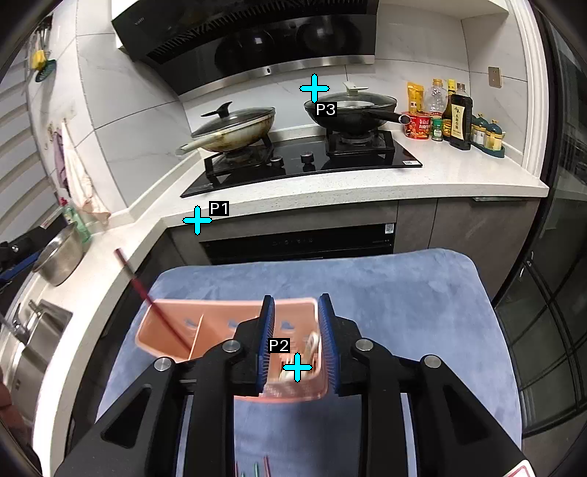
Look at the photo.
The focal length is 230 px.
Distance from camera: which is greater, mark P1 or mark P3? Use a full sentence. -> In this photo, of mark P1 and mark P3, the more distant one is mark P3.
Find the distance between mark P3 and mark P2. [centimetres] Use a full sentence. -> The distance separating mark P3 and mark P2 is roughly 103.9 cm.
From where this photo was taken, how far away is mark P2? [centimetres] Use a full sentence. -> The picture puts mark P2 at a depth of 18.8 cm.
